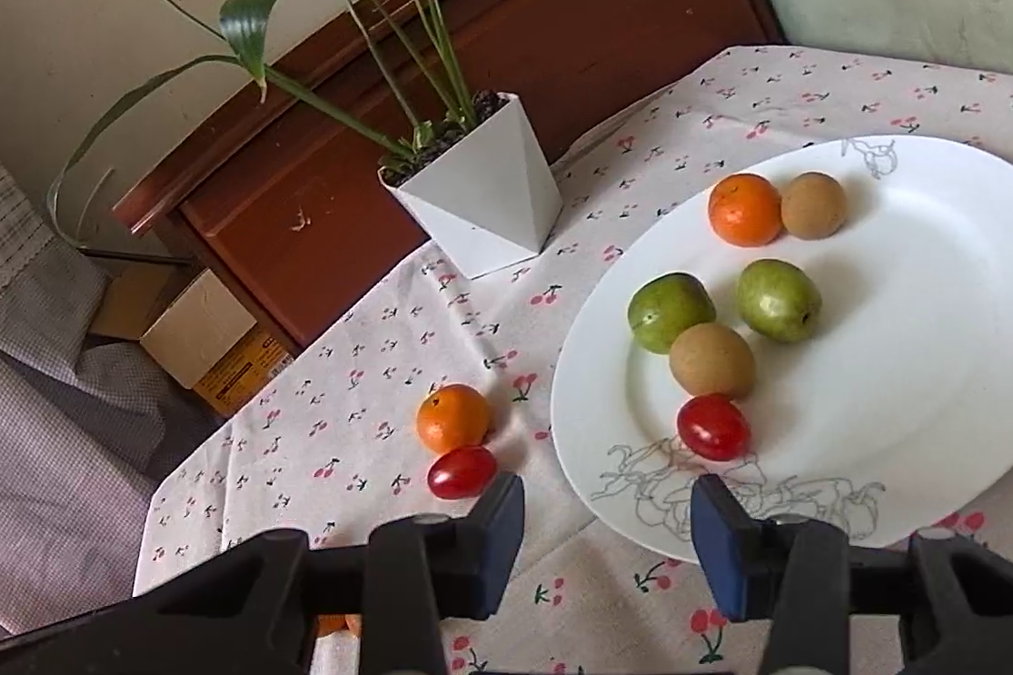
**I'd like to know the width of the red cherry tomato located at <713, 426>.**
about 21 mm

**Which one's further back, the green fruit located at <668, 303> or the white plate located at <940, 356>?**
the green fruit

